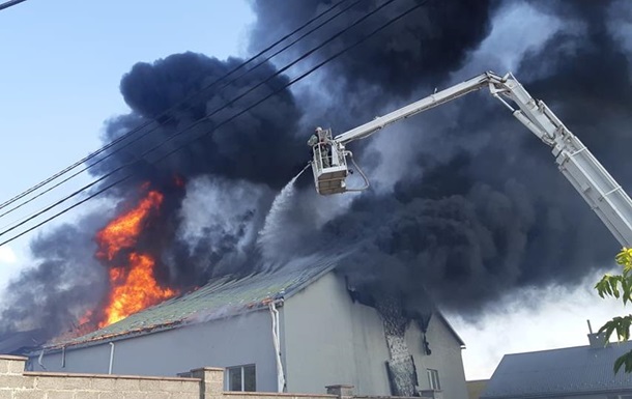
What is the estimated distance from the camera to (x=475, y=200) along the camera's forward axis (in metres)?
17.6

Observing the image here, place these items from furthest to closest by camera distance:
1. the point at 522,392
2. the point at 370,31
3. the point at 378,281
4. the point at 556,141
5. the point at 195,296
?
the point at 522,392 → the point at 370,31 → the point at 195,296 → the point at 378,281 → the point at 556,141

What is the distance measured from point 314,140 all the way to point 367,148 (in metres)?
12.8

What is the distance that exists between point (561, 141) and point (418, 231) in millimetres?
7354

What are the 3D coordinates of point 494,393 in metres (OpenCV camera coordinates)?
(9.68, 10.49, 29.06)

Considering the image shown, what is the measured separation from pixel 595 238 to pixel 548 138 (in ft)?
26.9

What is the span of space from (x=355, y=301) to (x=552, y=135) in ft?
25.5

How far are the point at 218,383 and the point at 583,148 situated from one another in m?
7.18

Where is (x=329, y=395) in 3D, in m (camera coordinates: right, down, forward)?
(0.27, 3.73, 10.22)

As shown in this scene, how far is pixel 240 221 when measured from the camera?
2522cm

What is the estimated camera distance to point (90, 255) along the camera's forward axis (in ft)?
92.0

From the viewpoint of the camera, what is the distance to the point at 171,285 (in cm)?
2442

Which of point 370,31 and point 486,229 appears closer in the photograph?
point 486,229

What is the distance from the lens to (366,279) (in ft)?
49.9

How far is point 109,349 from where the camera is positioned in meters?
15.8

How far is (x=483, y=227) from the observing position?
1708 centimetres

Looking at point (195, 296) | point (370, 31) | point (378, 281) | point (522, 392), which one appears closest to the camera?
point (378, 281)

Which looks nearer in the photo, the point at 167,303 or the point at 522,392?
the point at 167,303

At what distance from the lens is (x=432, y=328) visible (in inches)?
738

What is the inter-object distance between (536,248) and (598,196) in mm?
9199

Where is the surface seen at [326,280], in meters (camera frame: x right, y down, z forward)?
(0.29, 2.19, 14.55)

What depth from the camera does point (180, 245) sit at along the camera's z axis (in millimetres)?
25984

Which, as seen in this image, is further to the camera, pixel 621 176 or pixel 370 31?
pixel 370 31
